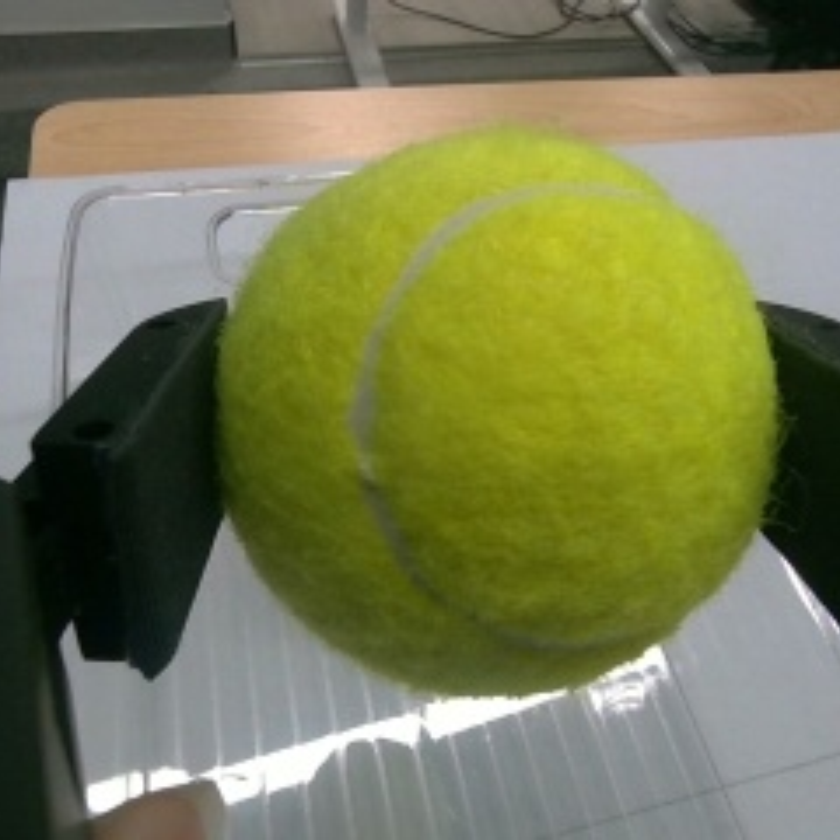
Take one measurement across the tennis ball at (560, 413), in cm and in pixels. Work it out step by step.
Real span ≈ 6.8 cm
Edges: (222, 413), (775, 413)
Apparent span = 775 - 222 = 553 px
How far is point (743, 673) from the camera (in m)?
0.23
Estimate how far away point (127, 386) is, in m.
0.09
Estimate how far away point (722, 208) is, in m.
0.38
